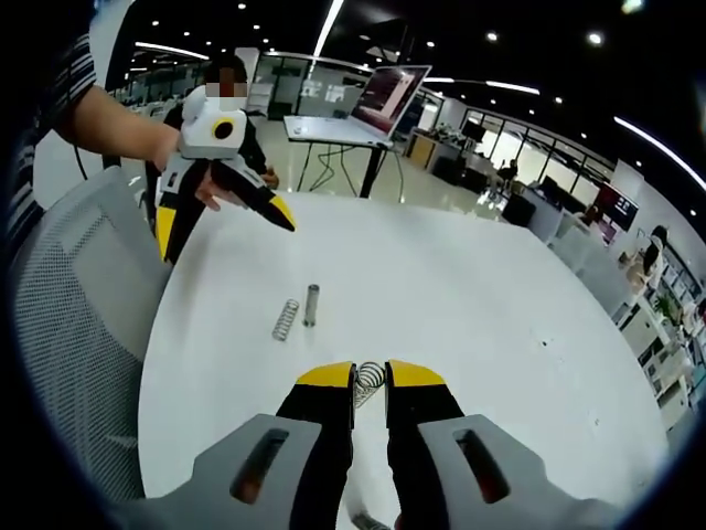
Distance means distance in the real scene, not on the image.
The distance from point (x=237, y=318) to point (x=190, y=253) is 155 mm.
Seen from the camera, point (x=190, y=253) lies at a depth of 290 mm.
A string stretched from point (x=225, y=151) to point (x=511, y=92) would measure 6215 mm.
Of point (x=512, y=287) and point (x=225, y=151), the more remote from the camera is point (x=512, y=287).
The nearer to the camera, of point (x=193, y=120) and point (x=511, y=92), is point (x=193, y=120).
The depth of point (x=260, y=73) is 3737 mm.
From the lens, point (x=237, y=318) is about 236 mm away.
